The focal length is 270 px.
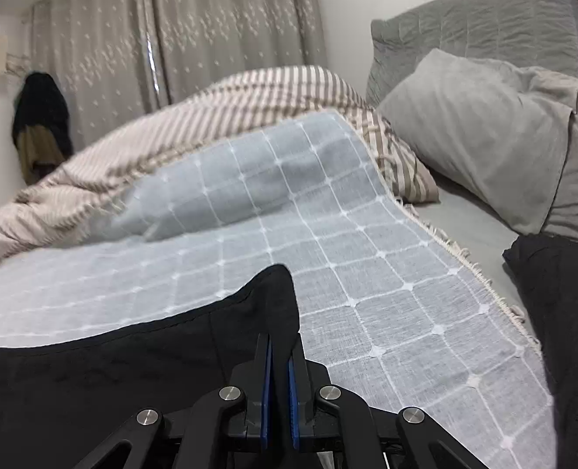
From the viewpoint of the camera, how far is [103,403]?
0.149 m

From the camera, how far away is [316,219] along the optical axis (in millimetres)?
451

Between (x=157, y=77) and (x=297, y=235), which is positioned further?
(x=157, y=77)

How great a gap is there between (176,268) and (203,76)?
1.895 m

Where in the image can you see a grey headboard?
(498, 22)

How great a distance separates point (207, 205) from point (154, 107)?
1798mm

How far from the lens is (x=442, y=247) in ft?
1.088

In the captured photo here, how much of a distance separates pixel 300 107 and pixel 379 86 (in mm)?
736

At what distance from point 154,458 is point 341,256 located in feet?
1.077

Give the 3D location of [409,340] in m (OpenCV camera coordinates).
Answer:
(0.116, 0.097, 0.222)

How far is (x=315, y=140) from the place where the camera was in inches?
19.38

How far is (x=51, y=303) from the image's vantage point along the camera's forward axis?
1.070 ft

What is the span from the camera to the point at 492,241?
13.64 inches

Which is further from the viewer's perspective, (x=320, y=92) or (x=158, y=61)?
(x=158, y=61)

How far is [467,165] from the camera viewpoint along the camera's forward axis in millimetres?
436

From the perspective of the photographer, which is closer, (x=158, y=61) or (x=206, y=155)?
(x=206, y=155)

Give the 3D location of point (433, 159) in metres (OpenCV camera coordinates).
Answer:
(0.321, -0.176, 0.521)

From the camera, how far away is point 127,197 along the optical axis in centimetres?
48.3
